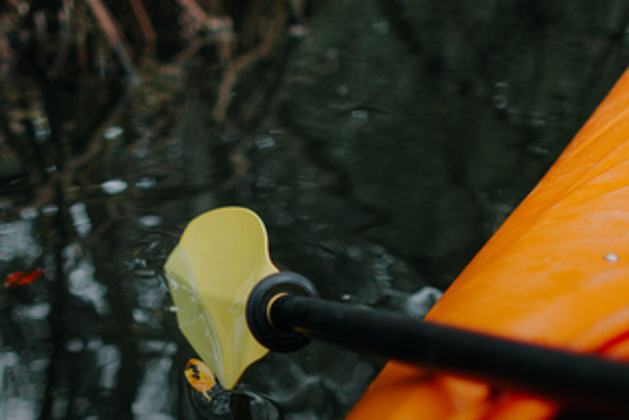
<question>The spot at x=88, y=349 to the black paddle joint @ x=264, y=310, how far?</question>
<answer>12.0 in</answer>
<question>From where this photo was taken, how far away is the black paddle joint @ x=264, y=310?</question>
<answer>Looks like 27.7 in.</answer>
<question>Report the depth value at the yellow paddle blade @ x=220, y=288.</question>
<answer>Looks like 33.1 in.</answer>
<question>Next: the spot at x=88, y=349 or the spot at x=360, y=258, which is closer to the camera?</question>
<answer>The spot at x=88, y=349 is nearer.</answer>
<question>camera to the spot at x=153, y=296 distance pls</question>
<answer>39.7 in.</answer>
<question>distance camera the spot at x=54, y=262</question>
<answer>43.0 in or so.</answer>
